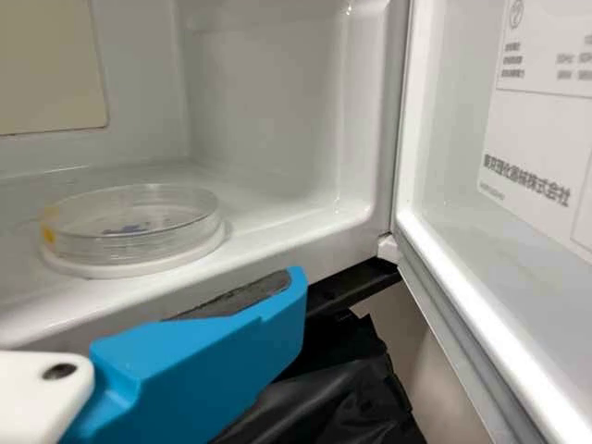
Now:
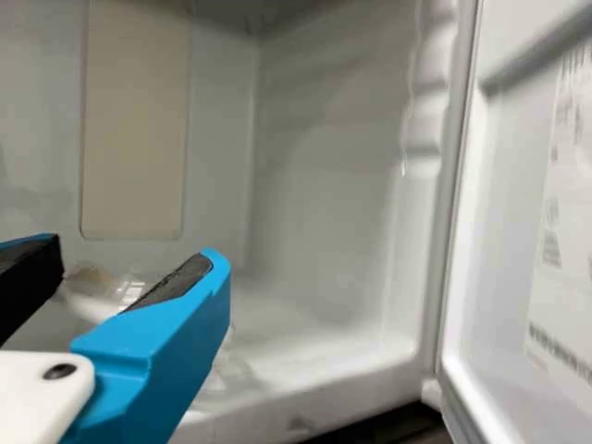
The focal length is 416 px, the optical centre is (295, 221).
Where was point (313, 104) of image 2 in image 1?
out of view
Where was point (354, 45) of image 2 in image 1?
out of view
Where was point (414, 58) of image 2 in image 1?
out of view
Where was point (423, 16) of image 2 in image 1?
out of view
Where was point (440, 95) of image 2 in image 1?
out of view
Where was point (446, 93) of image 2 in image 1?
out of view
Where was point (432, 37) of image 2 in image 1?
out of view
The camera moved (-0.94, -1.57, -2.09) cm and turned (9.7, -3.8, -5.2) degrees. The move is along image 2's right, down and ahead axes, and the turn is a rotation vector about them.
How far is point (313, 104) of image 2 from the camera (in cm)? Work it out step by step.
In image 1: out of view, so can't triangulate
Depth ≈ 36.5 cm
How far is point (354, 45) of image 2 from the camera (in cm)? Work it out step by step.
In image 1: out of view, so can't triangulate
Depth ≈ 32.3 cm
